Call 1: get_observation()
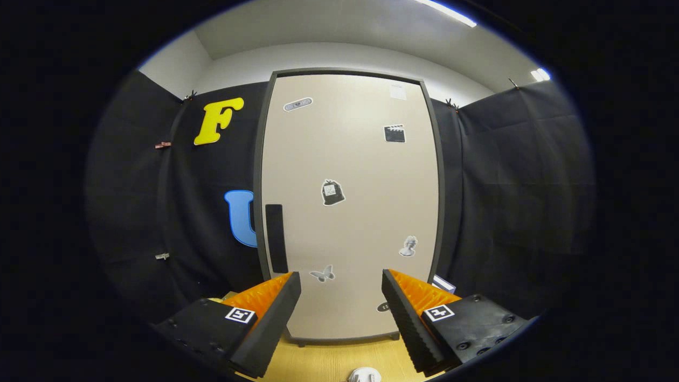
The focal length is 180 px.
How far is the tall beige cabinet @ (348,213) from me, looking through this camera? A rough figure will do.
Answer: 12 in
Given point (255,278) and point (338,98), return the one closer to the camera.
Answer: point (338,98)
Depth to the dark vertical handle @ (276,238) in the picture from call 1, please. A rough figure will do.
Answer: 12 in
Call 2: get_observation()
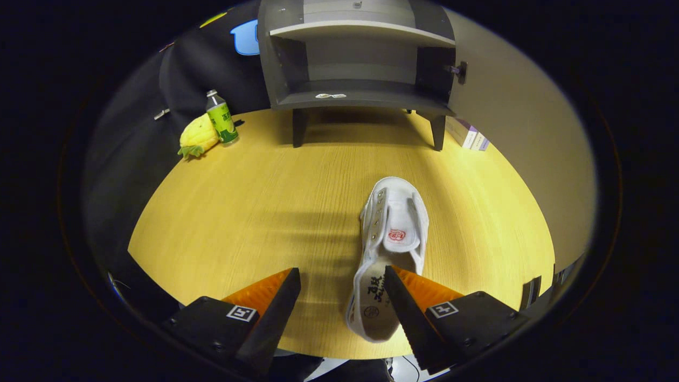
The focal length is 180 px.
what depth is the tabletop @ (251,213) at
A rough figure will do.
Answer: 10 in
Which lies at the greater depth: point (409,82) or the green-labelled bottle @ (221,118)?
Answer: point (409,82)
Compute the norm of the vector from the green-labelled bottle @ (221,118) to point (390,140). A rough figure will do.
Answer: 17 in
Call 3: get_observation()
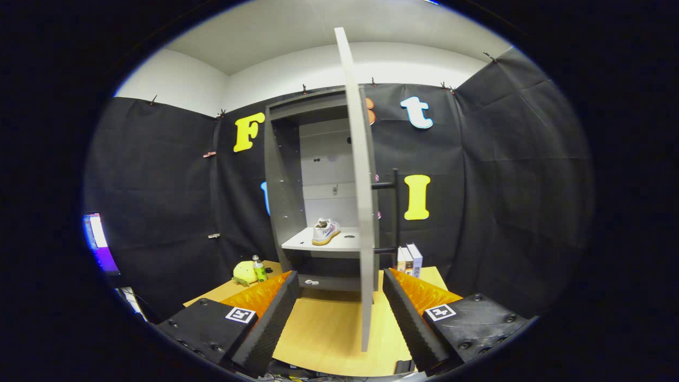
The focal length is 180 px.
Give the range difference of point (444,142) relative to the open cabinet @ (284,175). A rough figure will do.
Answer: 7 in
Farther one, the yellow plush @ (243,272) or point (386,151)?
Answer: point (386,151)
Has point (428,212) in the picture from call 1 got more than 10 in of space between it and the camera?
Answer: yep
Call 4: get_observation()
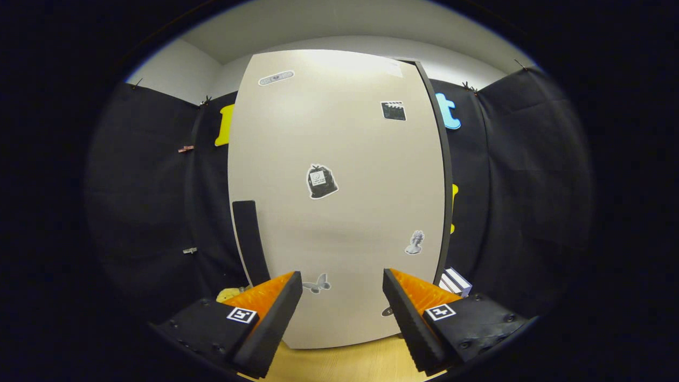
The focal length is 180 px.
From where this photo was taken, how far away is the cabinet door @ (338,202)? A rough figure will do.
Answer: 10 in
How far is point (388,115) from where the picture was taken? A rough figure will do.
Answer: 10 in
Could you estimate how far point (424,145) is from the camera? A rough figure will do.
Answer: 10 in
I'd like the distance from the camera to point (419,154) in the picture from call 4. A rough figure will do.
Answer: 10 in
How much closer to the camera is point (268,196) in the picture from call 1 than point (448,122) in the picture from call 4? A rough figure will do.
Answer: 16 in
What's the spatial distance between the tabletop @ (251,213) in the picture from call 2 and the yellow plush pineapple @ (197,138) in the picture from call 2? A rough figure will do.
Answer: 14 in
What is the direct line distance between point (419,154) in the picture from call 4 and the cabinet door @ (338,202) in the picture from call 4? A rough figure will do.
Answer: 6 in
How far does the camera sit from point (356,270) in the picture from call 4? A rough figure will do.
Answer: 10 in
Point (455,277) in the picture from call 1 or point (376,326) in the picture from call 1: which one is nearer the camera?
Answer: point (376,326) in the picture from call 1
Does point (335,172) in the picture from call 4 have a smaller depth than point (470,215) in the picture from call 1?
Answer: yep
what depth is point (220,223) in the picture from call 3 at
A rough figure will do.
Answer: 42 in
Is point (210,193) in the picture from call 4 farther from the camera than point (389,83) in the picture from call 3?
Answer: nope
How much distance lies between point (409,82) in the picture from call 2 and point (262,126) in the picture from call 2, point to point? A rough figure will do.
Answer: 19 in
